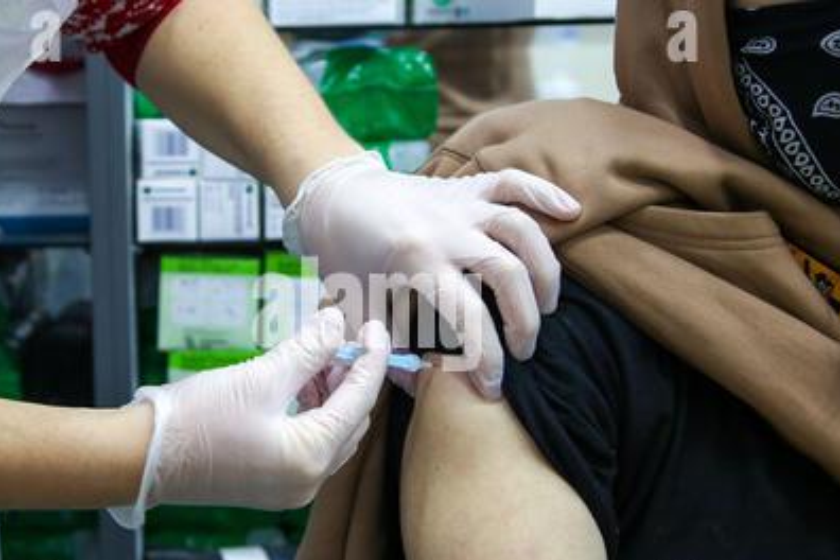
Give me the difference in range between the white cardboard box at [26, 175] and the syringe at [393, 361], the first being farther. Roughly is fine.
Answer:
0.7 m
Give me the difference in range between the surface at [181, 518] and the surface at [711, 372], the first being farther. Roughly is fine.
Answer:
0.8 m
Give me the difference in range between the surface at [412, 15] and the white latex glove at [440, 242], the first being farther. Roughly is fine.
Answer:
0.7 m
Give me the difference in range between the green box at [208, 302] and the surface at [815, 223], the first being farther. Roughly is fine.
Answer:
0.7 m
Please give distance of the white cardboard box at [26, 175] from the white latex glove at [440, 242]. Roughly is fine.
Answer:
0.8 m
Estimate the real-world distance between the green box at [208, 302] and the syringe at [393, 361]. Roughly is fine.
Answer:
0.8 m
